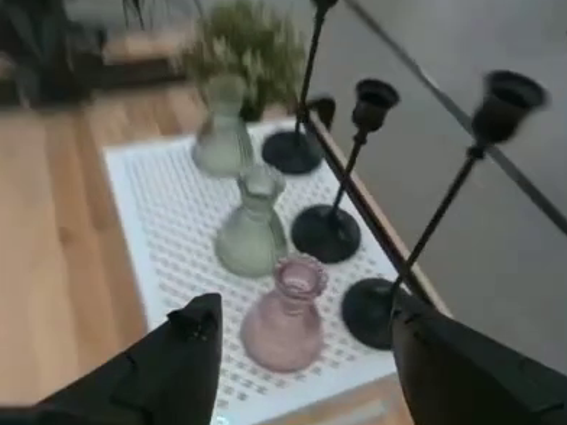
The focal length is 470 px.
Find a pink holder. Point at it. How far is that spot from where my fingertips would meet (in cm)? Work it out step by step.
Where the fingertips would meet: at (309, 315), depth ≈ 10.9 cm
Pink holder: at (288, 320), depth ≈ 36.2 cm
Forward = object depth − fingertip depth = 36.2 − 10.9 = 25.3 cm
Right of the fingertips ≈ 0.9 cm
Down from the fingertips ≈ 4.7 cm
Distance = √(forward² + right² + down²) = √(25.3² + 0.9² + 4.7²) = 25.7 cm
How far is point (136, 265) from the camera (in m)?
0.422
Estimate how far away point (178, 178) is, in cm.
49.3
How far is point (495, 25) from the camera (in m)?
2.941
